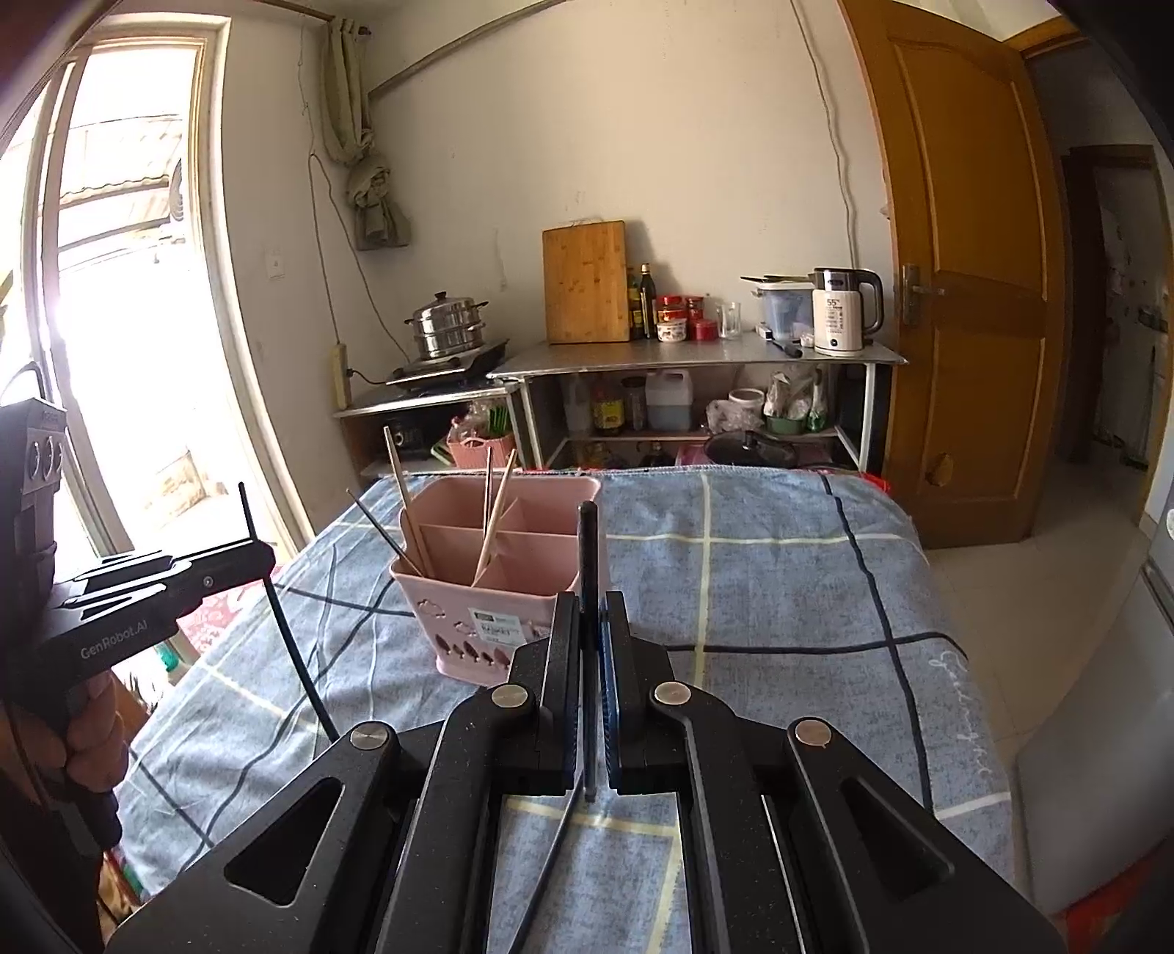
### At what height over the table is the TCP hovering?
around 0.186 m

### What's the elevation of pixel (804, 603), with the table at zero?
around 0.000 m

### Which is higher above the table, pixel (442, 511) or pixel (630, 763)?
pixel (630, 763)

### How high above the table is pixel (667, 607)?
around 0.000 m

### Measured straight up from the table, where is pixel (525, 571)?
around 0.088 m

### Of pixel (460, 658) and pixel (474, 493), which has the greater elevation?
pixel (474, 493)

